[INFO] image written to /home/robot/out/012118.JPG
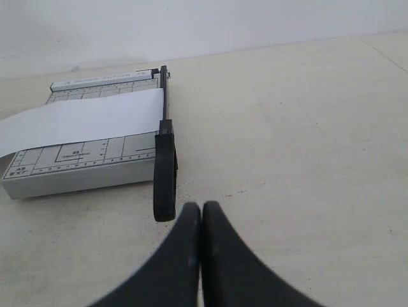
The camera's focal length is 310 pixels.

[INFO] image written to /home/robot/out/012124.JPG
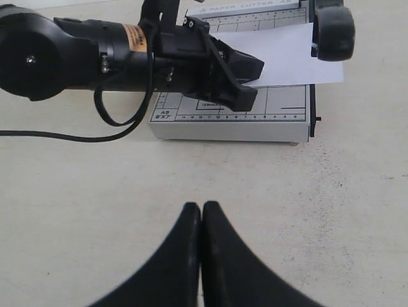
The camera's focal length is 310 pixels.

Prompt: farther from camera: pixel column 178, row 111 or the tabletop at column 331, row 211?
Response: pixel column 178, row 111

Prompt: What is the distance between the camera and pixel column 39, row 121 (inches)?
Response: 18.8

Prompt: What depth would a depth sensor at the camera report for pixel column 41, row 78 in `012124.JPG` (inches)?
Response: 8.6

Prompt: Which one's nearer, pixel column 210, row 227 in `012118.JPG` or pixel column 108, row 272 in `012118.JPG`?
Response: pixel column 210, row 227 in `012118.JPG`

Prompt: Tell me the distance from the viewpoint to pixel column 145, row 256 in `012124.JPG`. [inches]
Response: 12.1

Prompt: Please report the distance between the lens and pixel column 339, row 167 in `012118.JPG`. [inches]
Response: 14.5

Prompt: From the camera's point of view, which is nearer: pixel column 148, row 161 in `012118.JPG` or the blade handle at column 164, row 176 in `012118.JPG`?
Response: blade handle at column 164, row 176 in `012118.JPG`

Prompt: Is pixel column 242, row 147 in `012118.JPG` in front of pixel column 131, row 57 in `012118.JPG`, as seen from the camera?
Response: Yes

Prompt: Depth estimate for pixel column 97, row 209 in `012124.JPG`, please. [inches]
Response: 13.9

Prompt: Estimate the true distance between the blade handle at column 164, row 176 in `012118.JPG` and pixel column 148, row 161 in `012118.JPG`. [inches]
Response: 2.9

